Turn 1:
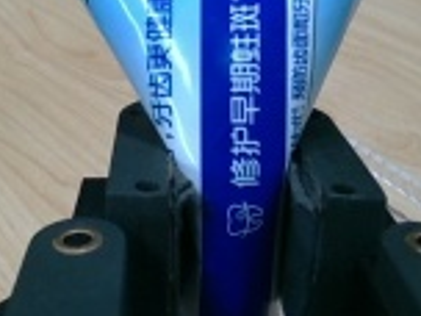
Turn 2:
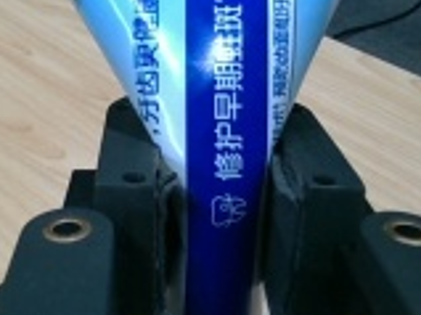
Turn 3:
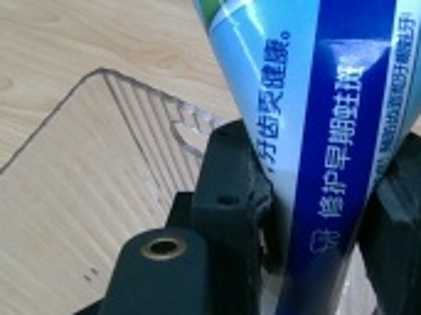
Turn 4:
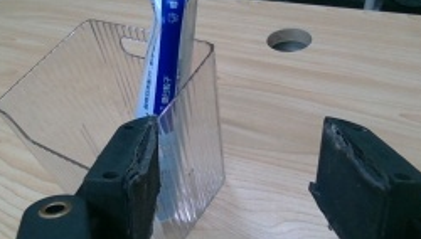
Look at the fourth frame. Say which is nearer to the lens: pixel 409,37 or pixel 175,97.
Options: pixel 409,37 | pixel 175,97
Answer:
pixel 175,97
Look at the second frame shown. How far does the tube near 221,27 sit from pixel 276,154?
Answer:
22 mm.
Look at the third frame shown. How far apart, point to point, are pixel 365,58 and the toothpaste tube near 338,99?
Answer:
7 mm.
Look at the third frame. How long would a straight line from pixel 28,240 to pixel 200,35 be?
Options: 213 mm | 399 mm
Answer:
213 mm
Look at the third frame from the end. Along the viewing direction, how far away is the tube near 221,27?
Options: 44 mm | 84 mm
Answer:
84 mm
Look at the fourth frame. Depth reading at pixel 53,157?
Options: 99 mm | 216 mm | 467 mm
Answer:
216 mm
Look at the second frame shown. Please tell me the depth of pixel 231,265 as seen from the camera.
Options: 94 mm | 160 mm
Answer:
94 mm
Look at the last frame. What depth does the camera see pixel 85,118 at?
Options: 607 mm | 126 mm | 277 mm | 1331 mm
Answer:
277 mm
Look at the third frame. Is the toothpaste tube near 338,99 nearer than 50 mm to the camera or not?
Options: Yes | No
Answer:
No
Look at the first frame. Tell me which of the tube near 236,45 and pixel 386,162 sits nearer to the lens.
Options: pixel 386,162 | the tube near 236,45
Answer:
the tube near 236,45
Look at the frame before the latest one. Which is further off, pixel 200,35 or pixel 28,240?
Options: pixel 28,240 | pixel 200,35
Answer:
pixel 200,35
